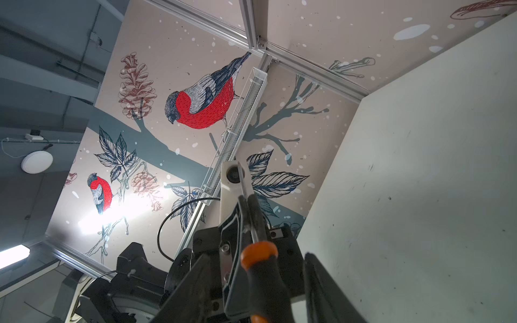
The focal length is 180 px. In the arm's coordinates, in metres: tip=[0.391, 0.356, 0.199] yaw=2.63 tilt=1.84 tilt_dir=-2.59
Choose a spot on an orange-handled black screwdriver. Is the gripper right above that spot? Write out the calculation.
Orange-handled black screwdriver: pixel (259, 256)
Spot straight below the gripper: (255, 262)
Gap right in the image ≈ 0.003 m
Gap up in the image ≈ 0.002 m
Image right, in the arm's axes = (cos(yaw), sin(yaw)) = (cos(2.63), sin(2.63)) = (-0.872, 0.490)
Image up, in the arm's axes = (-sin(yaw), cos(yaw)) = (-0.490, -0.872)
Move = gap right * image right + gap up * image up = 0.003 * (-0.872, 0.490) + 0.002 * (-0.490, -0.872) = (-0.004, 0.000) m
Goal = tip + move = (0.391, 0.356) + (-0.004, 0.000) = (0.387, 0.356) m
Length of the move = sqrt((-0.004)^2 + 0.000^2) = 0.004 m
Lined up (within 0.02 m)? 0.004 < 0.02, so yes
